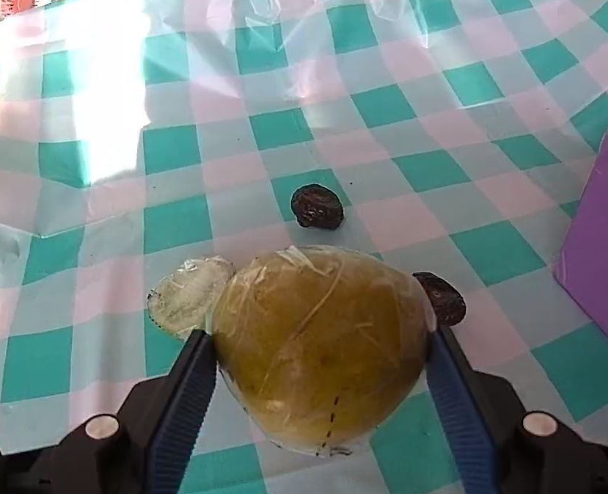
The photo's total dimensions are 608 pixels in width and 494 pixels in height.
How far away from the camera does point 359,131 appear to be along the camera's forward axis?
17.47 inches

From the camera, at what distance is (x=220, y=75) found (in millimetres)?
469

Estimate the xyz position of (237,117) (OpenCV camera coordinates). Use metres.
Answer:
(-0.071, -0.137, 0.463)

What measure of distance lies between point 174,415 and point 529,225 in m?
0.323

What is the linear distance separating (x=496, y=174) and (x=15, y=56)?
0.525 metres

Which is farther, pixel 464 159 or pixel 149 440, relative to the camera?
pixel 464 159

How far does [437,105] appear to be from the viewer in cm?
45.9

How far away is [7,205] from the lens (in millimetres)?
330

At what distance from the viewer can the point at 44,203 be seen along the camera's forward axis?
1.194 feet

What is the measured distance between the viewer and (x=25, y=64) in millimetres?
406

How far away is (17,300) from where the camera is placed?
12.04 inches

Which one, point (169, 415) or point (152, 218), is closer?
point (169, 415)

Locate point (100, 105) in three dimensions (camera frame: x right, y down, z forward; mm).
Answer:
(-218, -148, 430)

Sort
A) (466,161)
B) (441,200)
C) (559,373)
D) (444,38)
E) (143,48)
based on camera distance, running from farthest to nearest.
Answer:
(444,38), (143,48), (466,161), (441,200), (559,373)

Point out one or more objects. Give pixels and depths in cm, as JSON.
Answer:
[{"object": "counter", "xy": [31, 155], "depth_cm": 37.7}, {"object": "checked tablecloth", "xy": [31, 199], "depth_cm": 35.4}, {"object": "greener pomelo", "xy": [320, 343], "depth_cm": 10.1}]

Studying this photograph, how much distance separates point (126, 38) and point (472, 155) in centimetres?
38.7

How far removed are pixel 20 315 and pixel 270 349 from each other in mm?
285

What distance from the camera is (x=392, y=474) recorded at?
0.668 ft
